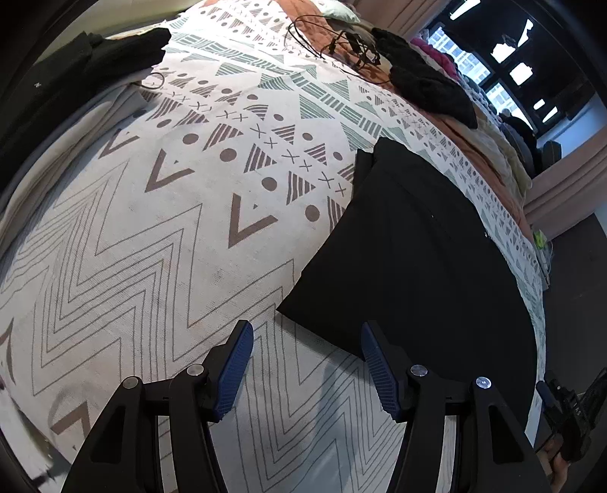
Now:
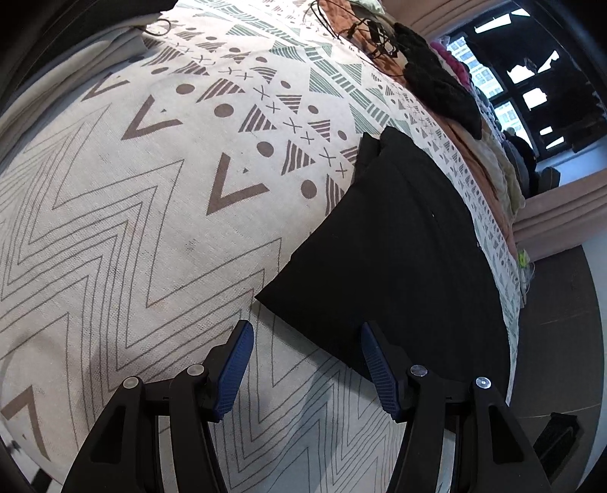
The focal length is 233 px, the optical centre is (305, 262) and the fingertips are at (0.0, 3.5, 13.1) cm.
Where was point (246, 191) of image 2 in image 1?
[259, 224]
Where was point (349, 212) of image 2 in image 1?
[349, 228]
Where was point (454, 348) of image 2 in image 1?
[472, 338]
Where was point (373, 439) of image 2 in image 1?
[398, 429]
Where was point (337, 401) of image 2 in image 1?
[358, 395]
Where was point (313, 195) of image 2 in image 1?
[317, 218]
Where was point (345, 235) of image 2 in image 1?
[346, 249]
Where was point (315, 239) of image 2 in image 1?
[321, 255]
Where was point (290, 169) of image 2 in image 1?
[294, 198]
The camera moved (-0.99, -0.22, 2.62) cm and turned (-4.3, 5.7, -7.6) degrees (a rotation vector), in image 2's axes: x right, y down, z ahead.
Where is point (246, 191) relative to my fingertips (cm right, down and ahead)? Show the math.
Match in image 1: (259, 224)
Lens distortion: small
Without the rotation = (259, 224) rotated by (4.3, -5.7, 7.6) degrees = (240, 197)
Disparity in x = 240 - 246 = -6 px, too small to triangulate
Estimated depth ≈ 14.2 cm
Right of the camera ≈ -3.8 cm
Down from the camera ≈ -4.6 cm
From the fingertips = (right, down, depth) - fingertips = (-3.8, -4.6, 14.2) - (0.0, 3.5, 13.1) = (-3.8, -8.1, 1.1) cm
Between the fingers? no
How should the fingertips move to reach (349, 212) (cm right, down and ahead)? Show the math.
Match in image 1: (349, 228)
Lens distortion: small
Without the rotation = (349, 228) rotated by (4.3, -5.7, 7.6) degrees = (331, 215)
Disparity in x = 331 - 349 = -18 px
Pixels from centre = 331 - 305 = 26 px
Depth = (focal length · move right - pixels from centre · move ahead) / disparity = (233 · (-0.99) - 26 · 2.62) / (-18) = (-230.67 - 68.12) / (-18) = -298.79 / (-18) = 16.6 cm
Right of the camera ≈ 3.3 cm
Down from the camera ≈ -3.7 cm
From the fingertips = (right, down, depth) - fingertips = (3.3, -3.7, 16.6) - (0.0, 3.5, 13.1) = (3.3, -7.2, 3.5) cm
Between the fingers? no
